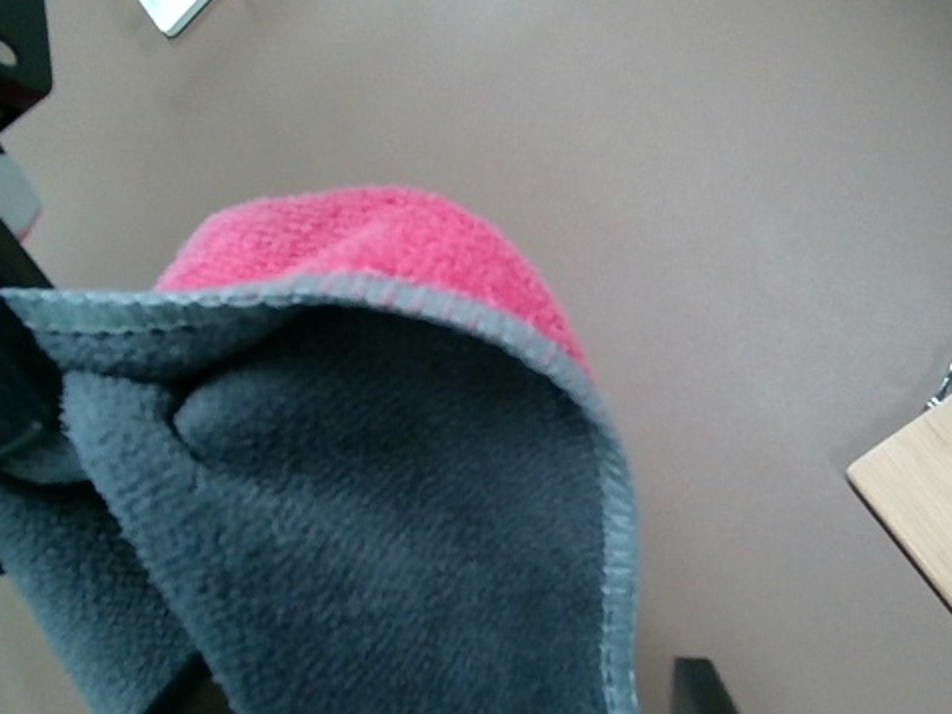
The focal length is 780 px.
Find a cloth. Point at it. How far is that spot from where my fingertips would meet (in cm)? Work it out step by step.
Where the fingertips would meet: at (461, 675), depth ≈ 16.4 cm
Cloth: at (409, 509), depth ≈ 13.7 cm
Forward = object depth − fingertip depth = 13.7 − 16.4 = -2.7 cm
Right of the fingertips ≈ -0.8 cm
Down from the fingertips ≈ -3.9 cm
Distance = √(forward² + right² + down²) = √((-2.7)² + (-0.8)² + (-3.9)²) = 4.8 cm
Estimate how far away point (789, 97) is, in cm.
53.2
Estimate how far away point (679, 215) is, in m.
0.54
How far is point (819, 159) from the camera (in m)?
0.52
